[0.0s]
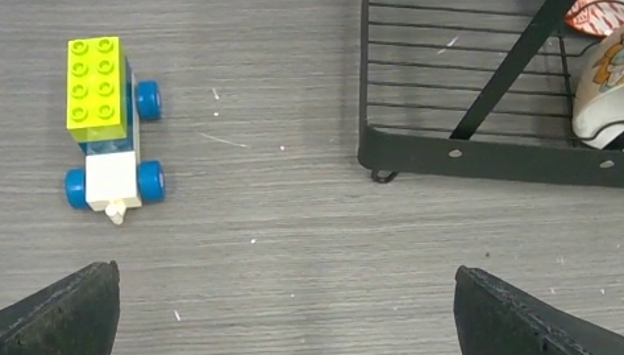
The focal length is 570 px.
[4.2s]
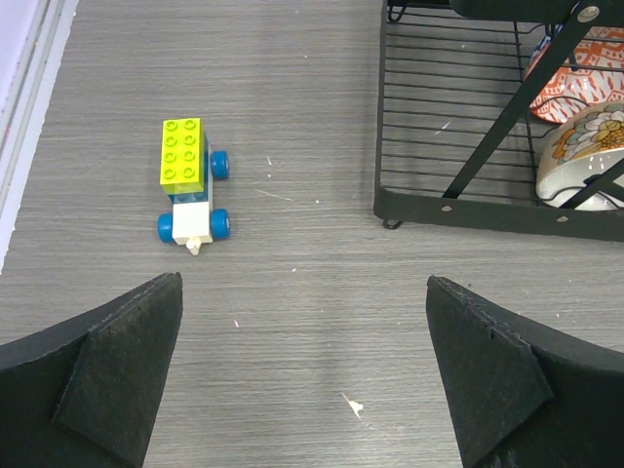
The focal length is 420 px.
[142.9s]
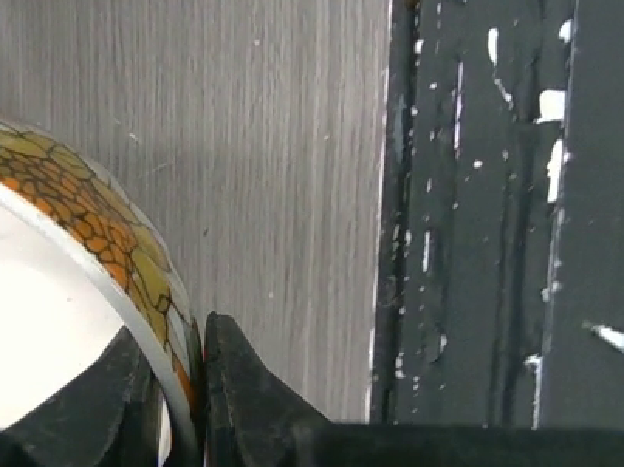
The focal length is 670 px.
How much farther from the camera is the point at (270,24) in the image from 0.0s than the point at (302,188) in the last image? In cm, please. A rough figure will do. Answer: 15 cm
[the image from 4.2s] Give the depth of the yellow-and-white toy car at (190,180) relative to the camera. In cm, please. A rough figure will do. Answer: 35 cm
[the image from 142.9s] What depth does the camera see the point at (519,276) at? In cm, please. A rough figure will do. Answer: 30 cm
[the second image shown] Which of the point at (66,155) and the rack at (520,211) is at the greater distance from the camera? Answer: the point at (66,155)
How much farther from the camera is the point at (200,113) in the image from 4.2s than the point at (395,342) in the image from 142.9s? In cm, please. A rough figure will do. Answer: 14 cm
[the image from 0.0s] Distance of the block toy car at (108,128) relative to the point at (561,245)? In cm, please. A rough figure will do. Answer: 31 cm
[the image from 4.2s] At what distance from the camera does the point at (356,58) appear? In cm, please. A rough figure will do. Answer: 48 cm
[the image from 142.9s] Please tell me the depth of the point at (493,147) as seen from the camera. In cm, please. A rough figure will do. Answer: 30 cm
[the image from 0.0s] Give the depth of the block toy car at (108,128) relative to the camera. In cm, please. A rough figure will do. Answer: 34 cm
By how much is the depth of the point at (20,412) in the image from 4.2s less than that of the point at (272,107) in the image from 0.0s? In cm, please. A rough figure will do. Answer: 36 cm
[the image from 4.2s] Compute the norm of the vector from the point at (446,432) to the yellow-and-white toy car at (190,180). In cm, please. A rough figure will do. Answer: 29 cm
